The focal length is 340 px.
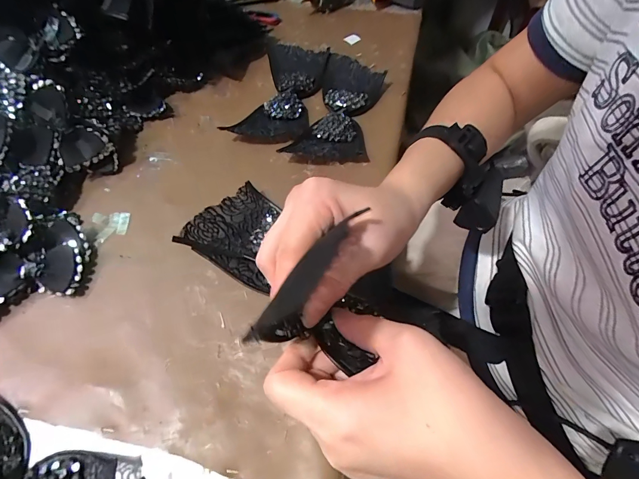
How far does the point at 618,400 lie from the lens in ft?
0.912

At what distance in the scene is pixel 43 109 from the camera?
1.231 feet

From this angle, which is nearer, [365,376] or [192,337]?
[365,376]

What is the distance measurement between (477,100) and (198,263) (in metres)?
0.318

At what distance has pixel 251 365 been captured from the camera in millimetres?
303

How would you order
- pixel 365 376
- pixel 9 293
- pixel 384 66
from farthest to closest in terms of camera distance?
pixel 384 66 > pixel 9 293 > pixel 365 376

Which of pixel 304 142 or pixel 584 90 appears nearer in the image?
pixel 584 90

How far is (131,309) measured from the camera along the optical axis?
331mm

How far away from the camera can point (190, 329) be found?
1.052ft

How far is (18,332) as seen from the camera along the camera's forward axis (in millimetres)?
322

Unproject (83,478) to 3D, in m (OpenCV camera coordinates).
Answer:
(-0.181, 0.183, 0.261)

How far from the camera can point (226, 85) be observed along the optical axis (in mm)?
499

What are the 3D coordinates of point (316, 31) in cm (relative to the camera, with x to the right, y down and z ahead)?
(-0.6, -35.0, 57.4)

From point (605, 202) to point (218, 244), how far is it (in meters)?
0.317

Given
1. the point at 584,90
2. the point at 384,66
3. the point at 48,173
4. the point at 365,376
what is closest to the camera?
the point at 365,376

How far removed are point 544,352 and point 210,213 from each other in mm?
341

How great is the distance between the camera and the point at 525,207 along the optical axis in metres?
0.377

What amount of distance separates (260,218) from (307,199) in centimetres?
17.4

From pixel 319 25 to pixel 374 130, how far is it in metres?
0.276

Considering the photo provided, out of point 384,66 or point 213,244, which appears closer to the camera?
point 213,244

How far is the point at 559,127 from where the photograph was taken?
19.68 inches

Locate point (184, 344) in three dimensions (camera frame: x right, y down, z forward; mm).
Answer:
(-125, 96, 314)

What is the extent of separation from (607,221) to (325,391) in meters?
0.224
